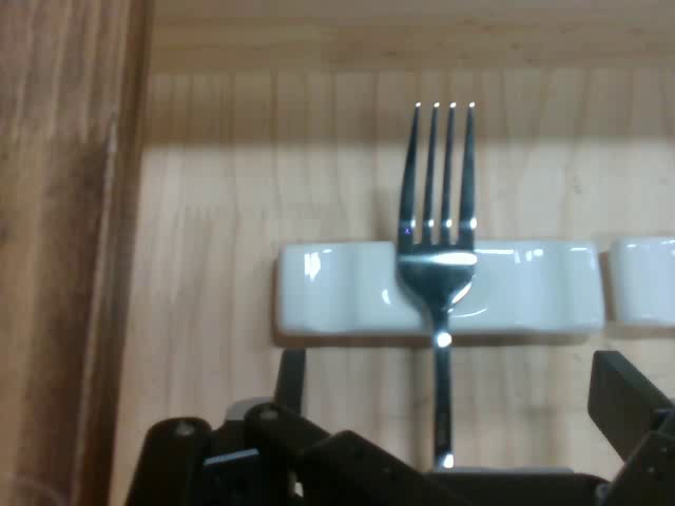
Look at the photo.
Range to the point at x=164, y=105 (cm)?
26.4 cm
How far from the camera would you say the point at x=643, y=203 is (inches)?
9.7 in
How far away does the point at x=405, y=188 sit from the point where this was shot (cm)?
23.1 cm
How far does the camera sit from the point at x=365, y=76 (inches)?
10.4 in
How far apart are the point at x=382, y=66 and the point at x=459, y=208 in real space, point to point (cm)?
7.2 cm
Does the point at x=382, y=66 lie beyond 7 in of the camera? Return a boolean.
true
